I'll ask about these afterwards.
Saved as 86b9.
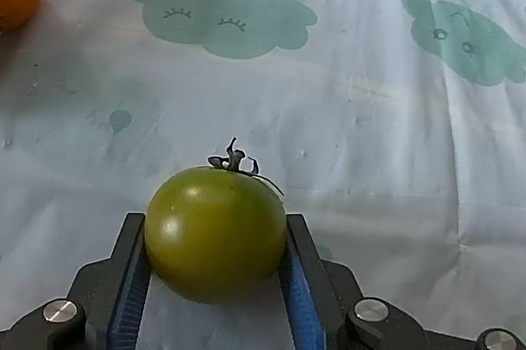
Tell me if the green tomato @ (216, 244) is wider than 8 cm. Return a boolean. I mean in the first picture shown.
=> False
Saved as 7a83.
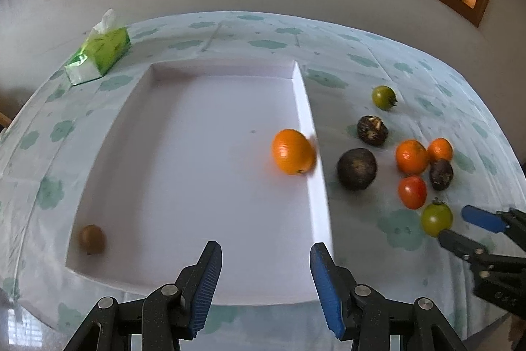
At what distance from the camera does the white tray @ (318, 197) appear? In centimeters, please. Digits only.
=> 17.7
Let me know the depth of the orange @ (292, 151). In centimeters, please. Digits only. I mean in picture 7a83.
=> 18.2
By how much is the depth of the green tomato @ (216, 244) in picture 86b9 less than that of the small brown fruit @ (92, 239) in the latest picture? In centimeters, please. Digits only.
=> 4.5
